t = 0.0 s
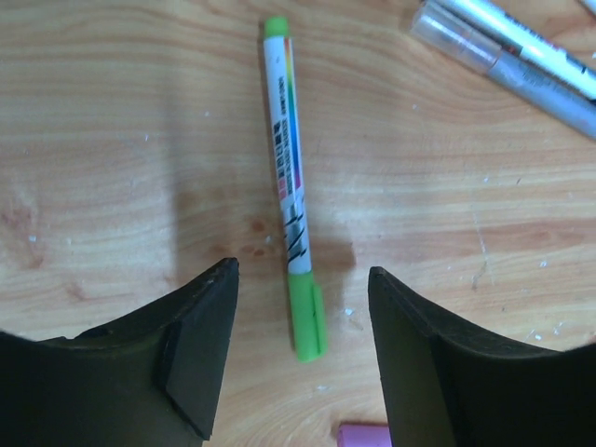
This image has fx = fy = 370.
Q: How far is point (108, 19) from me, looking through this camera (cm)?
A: Around 13.3 cm.
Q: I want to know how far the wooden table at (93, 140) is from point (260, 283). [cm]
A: Around 8.8 cm.
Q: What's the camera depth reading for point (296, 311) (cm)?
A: Around 15.6 cm.
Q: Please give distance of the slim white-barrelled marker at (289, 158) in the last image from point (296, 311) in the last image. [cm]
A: Around 6.4 cm.
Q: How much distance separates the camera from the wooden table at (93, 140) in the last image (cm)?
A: Around 13.9 cm.
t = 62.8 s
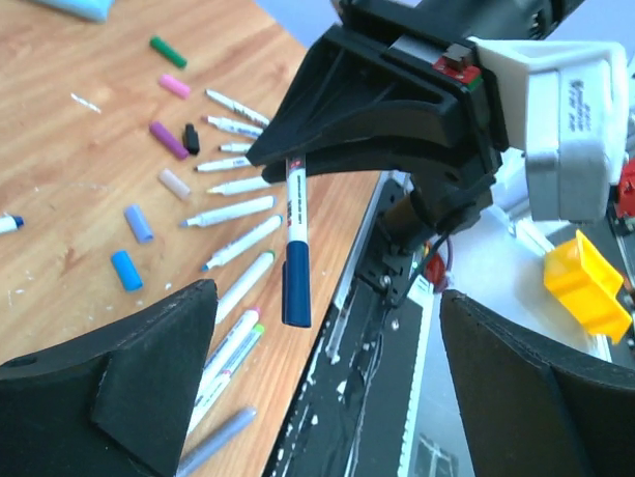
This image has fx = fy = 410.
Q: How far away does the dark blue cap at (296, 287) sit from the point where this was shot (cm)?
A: Around 18.1 cm.
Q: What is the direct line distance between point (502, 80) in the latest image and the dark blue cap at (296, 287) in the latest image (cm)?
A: Around 11.9 cm.
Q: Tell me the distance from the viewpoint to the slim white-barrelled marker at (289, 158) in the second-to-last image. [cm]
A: Around 14.4 cm.
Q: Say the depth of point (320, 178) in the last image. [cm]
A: Around 51.0 cm.
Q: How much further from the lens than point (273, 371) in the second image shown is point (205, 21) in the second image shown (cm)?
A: Around 19.1 cm.
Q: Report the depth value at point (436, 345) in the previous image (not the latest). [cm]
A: Around 7.1 cm.
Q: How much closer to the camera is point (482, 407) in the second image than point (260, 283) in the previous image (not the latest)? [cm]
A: 5.5 cm.
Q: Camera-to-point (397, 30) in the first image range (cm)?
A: Around 15.1 cm.
